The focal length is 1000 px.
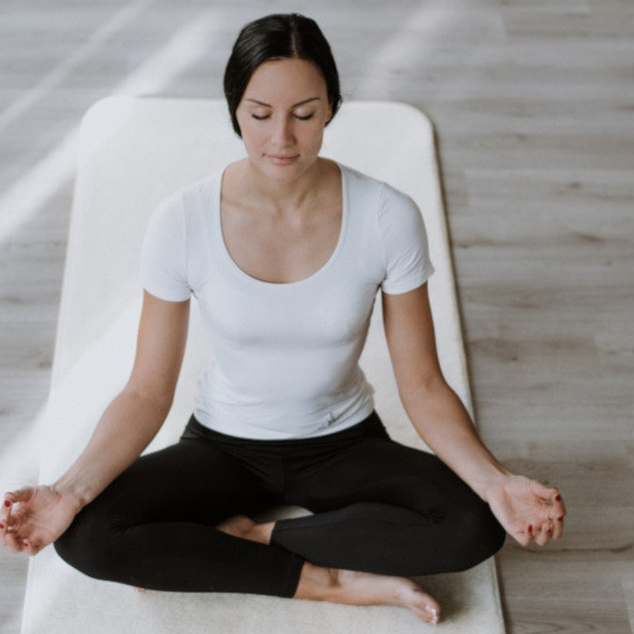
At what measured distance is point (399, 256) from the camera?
1361mm

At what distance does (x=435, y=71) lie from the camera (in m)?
2.56

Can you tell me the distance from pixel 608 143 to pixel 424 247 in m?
1.20

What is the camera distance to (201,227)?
135 cm

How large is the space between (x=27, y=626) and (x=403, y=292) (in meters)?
0.80

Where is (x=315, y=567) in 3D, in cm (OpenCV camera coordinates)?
(0, 40, 156)

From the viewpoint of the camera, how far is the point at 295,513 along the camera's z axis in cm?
169

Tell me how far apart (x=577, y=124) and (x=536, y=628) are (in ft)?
4.27

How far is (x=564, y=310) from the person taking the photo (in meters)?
2.07

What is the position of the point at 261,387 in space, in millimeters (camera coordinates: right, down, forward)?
(-80, 103, 1453)

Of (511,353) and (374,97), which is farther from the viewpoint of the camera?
(374,97)

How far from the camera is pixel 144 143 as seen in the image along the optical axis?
2304 millimetres

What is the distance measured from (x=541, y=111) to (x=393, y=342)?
1.22 metres

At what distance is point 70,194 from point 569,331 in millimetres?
1119

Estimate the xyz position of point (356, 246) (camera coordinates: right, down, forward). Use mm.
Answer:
(53, -94, 1354)

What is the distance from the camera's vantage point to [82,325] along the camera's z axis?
1960 millimetres

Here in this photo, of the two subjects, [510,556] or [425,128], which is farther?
[425,128]

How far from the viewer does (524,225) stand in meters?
2.22

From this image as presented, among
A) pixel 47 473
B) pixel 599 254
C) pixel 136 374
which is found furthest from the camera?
pixel 599 254

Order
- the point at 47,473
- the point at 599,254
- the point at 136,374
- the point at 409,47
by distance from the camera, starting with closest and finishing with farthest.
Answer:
the point at 136,374, the point at 47,473, the point at 599,254, the point at 409,47

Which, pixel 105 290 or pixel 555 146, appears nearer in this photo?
pixel 105 290

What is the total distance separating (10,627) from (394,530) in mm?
647

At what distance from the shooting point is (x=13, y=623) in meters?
1.58
